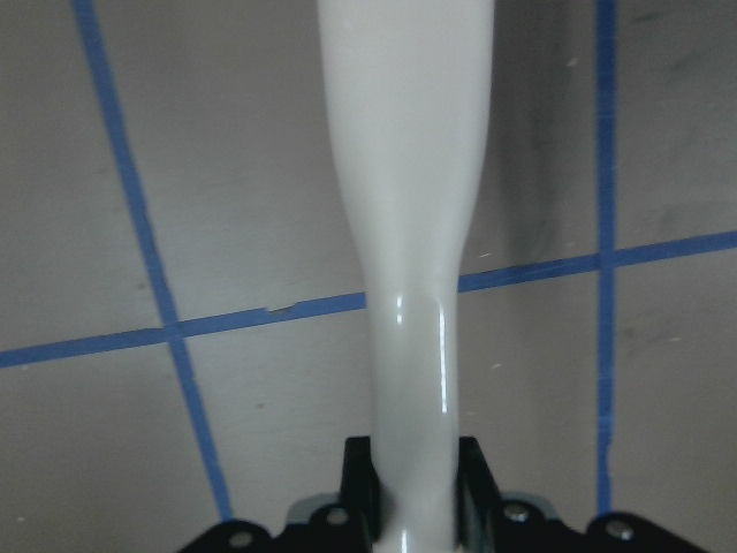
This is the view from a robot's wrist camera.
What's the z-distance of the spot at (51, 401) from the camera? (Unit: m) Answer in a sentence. The spot at (51, 401) is at a depth of 0.312 m.
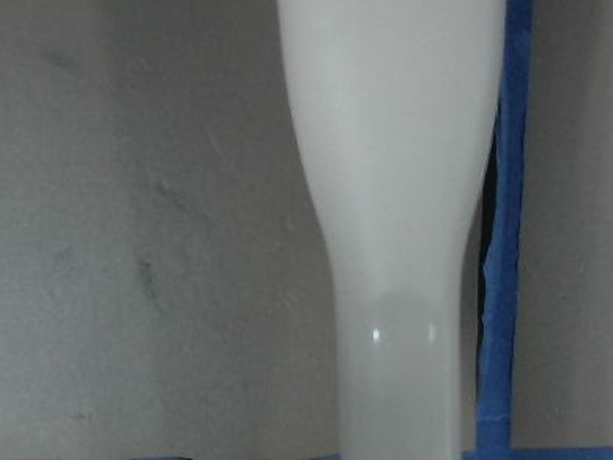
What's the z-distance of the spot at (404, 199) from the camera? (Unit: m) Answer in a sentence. The spot at (404, 199) is at a depth of 0.124 m.
